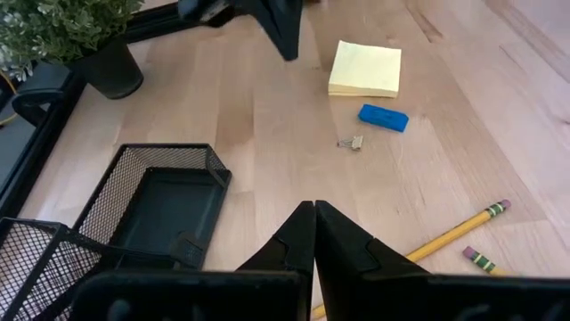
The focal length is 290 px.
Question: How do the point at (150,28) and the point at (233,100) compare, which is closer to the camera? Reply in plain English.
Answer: It looks like the point at (233,100) is nearer.

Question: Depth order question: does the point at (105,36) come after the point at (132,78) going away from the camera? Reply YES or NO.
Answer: NO

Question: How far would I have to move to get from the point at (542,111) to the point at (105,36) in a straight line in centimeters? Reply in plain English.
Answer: Around 48.8 centimetres, point to point.

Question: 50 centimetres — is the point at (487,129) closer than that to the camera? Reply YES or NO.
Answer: YES

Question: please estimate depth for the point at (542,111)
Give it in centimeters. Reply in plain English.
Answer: That's 27.5 centimetres.

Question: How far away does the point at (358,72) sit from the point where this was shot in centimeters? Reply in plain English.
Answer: Close to 32.7 centimetres.

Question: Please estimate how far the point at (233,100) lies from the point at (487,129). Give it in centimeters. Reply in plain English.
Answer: 28.4 centimetres or so.

